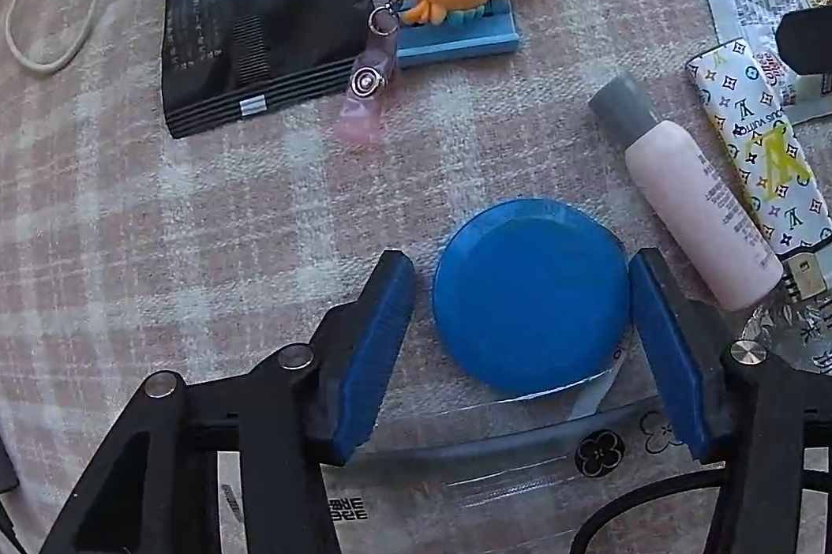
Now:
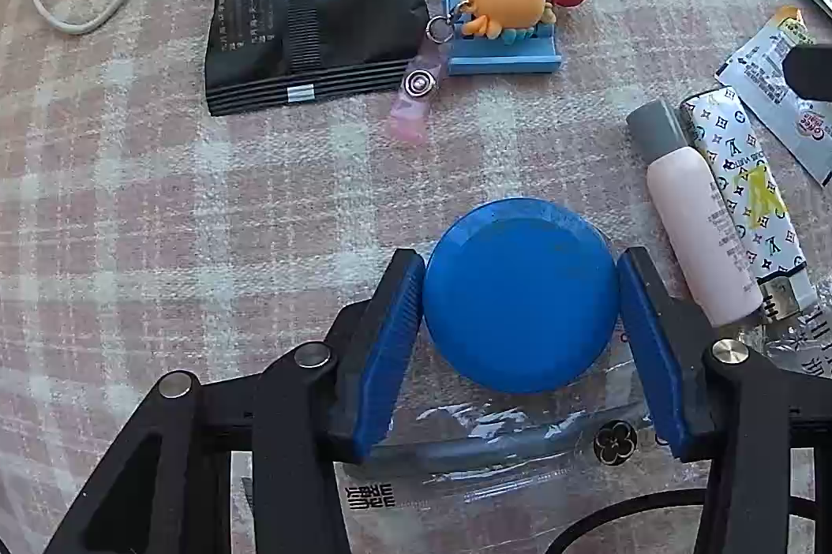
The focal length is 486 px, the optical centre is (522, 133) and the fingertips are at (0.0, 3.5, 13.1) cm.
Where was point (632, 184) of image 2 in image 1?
[609, 168]
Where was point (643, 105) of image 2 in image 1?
[613, 80]
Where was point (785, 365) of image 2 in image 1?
[800, 364]
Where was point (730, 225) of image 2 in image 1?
[733, 199]
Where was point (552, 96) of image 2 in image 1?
[514, 78]
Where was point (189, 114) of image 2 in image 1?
[152, 140]
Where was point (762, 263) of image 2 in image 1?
[780, 239]
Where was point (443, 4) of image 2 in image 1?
out of view
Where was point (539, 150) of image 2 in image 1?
[502, 139]
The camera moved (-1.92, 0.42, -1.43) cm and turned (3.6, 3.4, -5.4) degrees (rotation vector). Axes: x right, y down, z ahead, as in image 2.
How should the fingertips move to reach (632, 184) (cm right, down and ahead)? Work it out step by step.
Match in image 1: (609, 168)
Lens distortion: small
Corrected for the turn = (609, 168) rotated by (-3.6, -3.4, 5.4) degrees = (575, 205)
Disparity in x = 575 − 632 = -57 px
Pixels from centre = 575 − 522 = 53 px
Depth = (focal length × move right − pixels from centre × move ahead) / disparity = (486 × (-1.92) − 53 × (-1.43)) / (-57) = (-933.12 − (-75.79)) / (-57) = -857.33 / (-57) = 15.0 cm
Right of the camera = (x − centre x) × depth / focal length = (632 − 522) × 15.0 / 486 = 3.4 cm
Down from the camera = (y − centre y) × depth / focal length = (184 − 133) × 15.0 / 486 = 1.6 cm
From the fingertips = (right, down, depth) − fingertips = (3.4, 1.6, 15.0) − (0.0, 3.5, 13.1) = (3.4, -1.9, 1.9) cm
If I closed now, would that point be between the fingertips? no
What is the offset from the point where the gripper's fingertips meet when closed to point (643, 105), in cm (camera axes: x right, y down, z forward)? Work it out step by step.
Match in image 1: (613, 80)
Lens distortion: small
Corrected for the turn = (613, 80) rotated by (-3.6, -3.4, 5.4) degrees = (586, 118)
Disparity in x = 586 − 643 = -57 px
Pixels from centre = 586 − 522 = 64 px
Depth = (focal length × move right − pixels from centre × move ahead) / disparity = (486 × (-1.92) − 64 × (-1.43)) / (-57) = (-933.12 − (-91.52)) / (-57) = -841.6 / (-57) = 14.8 cm
Right of the camera = (x − centre x) × depth / focal length = (643 − 522) × 14.8 / 486 = 3.7 cm
Down from the camera = (y − centre y) × depth / focal length = (105 − 133) × 14.8 / 486 = -0.9 cm
From the fingertips = (right, down, depth) − fingertips = (3.7, -0.9, 14.8) − (0.0, 3.5, 13.1) = (3.7, -4.4, 1.7) cm
If I closed now, would that point be between the fingertips? no
